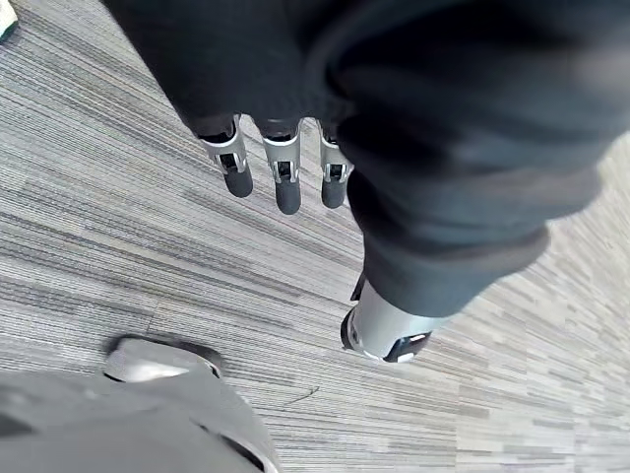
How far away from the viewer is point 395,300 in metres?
0.12

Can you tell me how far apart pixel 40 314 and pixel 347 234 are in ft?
1.94

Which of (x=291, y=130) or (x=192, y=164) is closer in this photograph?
(x=291, y=130)

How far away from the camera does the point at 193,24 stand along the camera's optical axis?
62 mm

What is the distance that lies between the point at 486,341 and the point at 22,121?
51.43 inches

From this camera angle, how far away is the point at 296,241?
2.205 ft

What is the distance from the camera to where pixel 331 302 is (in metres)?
0.71

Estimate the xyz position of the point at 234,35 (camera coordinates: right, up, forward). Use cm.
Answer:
(-1.9, 4.5, 6.3)

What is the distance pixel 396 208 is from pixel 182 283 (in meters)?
0.54

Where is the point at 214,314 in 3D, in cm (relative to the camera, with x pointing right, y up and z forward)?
(-20.7, -12.8, 56.3)

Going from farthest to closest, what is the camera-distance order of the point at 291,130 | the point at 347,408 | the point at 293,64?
the point at 347,408, the point at 291,130, the point at 293,64

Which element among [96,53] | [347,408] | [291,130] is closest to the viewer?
[291,130]

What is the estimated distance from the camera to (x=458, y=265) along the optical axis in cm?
8.1

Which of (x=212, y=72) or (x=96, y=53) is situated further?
(x=96, y=53)

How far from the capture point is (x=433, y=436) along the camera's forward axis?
0.86 meters

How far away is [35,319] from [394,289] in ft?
1.83

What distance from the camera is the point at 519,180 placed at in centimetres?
6.1

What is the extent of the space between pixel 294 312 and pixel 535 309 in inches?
46.17

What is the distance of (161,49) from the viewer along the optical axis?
68 millimetres

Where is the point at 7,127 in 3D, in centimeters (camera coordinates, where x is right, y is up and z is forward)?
(-46.1, 17.5, 42.7)

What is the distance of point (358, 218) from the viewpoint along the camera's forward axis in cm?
9.5

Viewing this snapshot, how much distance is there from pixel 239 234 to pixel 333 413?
0.47m
